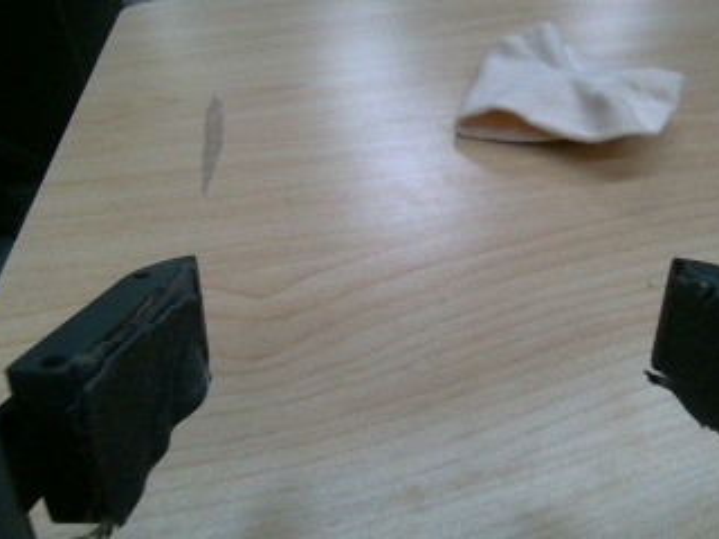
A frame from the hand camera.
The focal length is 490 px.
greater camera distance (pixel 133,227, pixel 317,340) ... pixel 133,227
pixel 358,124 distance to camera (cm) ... 25
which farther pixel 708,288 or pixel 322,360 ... pixel 322,360
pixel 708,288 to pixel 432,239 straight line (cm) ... 11
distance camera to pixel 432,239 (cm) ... 18
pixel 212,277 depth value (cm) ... 17
